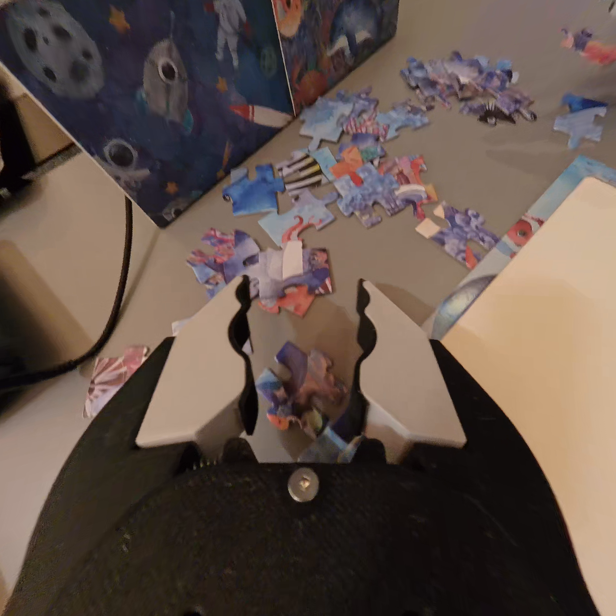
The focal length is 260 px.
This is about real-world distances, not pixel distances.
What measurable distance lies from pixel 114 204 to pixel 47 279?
7.2 centimetres

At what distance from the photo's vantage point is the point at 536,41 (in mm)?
246

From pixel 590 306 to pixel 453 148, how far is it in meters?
0.147

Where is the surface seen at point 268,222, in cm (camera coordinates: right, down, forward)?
(-2.9, -6.4, 19.3)

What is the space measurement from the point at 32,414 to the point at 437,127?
0.351m

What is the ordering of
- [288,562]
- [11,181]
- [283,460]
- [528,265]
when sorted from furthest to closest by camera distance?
[11,181]
[528,265]
[283,460]
[288,562]

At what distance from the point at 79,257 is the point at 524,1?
1.601 feet

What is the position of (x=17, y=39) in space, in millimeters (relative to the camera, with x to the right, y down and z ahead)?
(-119, -110, 106)

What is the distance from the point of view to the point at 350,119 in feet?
0.729

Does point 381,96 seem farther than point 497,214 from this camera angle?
Yes

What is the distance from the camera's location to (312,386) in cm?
15.3

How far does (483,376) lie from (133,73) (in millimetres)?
253

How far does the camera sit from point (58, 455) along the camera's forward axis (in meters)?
0.146

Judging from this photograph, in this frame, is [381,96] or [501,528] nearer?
[501,528]

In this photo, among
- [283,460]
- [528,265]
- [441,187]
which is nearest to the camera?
[283,460]

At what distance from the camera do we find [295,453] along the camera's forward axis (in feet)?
0.464

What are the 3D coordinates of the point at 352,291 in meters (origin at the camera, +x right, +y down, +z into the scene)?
(0.030, -0.011, 0.172)

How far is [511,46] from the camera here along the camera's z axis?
0.806 ft

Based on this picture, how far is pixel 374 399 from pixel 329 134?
0.225 metres

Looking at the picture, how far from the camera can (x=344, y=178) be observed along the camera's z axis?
202 millimetres

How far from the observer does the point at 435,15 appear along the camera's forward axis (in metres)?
0.268

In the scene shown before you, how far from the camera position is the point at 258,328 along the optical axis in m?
0.166
